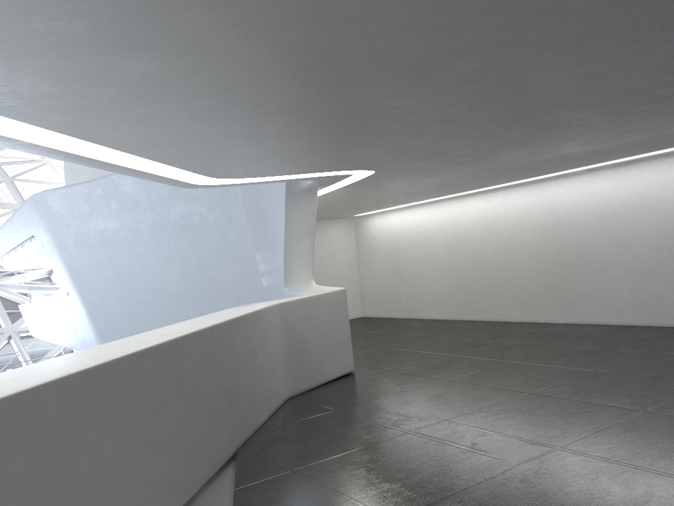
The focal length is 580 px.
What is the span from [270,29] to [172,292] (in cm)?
1460

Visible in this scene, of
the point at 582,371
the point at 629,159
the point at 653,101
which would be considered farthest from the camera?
the point at 629,159

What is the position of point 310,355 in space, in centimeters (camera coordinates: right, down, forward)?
(-49, 188, 1074)

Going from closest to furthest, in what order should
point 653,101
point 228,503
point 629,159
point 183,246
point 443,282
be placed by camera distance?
point 228,503, point 653,101, point 629,159, point 183,246, point 443,282

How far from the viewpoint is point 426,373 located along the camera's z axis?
36.0ft

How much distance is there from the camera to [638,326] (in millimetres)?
13704

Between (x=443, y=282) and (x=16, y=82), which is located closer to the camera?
(x=16, y=82)

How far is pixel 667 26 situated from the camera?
483 centimetres

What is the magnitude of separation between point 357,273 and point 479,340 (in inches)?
351

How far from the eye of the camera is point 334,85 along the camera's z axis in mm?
5202

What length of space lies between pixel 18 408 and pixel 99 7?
2564 millimetres

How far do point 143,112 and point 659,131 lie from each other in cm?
851

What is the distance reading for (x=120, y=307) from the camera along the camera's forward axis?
18648 millimetres

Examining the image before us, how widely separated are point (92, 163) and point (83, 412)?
3416 mm

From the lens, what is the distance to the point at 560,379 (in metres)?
9.46

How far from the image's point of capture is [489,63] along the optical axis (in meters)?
5.23

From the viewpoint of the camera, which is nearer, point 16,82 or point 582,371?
point 16,82

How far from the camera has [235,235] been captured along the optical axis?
16141 millimetres

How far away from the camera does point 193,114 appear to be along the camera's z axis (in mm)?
5439

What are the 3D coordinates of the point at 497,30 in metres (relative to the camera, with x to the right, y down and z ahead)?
(1.22, -1.68, 4.42)

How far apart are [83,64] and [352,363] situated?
8.86 m

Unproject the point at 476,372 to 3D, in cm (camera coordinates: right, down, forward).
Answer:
(253, 217, 1061)

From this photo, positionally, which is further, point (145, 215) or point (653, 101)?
point (145, 215)
